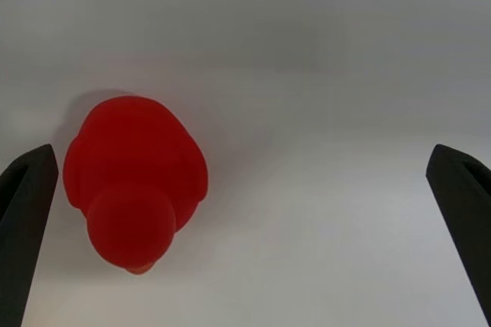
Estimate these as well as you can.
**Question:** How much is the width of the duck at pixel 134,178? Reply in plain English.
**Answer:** A gripper closing on the duck at pixel 134,178 needs an opening of about 4.4 centimeters.

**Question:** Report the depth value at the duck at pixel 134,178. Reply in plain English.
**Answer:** The distance from the camera to the duck at pixel 134,178 is 14.9 centimeters.

